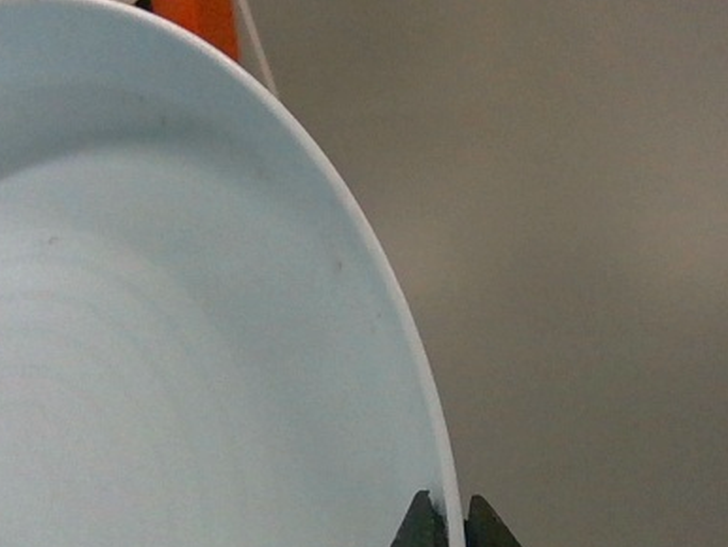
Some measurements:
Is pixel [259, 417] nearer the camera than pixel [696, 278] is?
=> Yes
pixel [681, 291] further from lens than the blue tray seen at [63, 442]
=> Yes
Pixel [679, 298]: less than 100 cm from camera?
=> No
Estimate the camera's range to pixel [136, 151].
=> Approx. 13.8 cm
